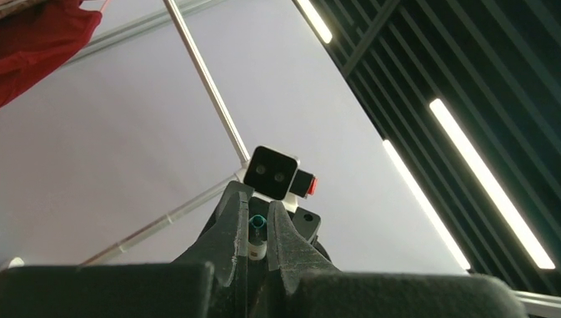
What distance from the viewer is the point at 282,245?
0.093 meters

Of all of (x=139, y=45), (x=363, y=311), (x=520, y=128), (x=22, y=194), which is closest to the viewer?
(x=363, y=311)

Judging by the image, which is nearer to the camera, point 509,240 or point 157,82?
point 157,82

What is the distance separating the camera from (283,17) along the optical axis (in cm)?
100.4

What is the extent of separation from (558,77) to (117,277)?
1.888m

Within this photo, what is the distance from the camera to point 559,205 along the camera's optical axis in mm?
1800

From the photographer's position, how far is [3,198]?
0.774 m

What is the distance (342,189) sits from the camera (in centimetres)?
91.0

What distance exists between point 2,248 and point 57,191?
160mm

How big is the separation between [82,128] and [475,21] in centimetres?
167.4

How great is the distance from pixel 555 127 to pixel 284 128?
1.349m

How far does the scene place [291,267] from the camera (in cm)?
8.0

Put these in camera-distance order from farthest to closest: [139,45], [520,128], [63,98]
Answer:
[520,128], [139,45], [63,98]

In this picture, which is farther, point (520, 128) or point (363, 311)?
point (520, 128)

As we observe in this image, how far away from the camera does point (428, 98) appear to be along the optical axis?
2.121 m

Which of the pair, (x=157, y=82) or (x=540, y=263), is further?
(x=540, y=263)

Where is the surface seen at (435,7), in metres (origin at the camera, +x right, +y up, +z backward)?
(0.759, 0.746, -1.808)

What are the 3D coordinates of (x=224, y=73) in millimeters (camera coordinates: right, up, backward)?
(-146, 220, -930)

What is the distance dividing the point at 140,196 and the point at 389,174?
62.3cm

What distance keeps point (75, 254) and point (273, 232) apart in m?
0.834

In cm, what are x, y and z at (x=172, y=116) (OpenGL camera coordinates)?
(-27.3, 10.7, -89.2)

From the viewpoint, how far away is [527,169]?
1.837 m

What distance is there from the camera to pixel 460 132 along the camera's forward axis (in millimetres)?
2016
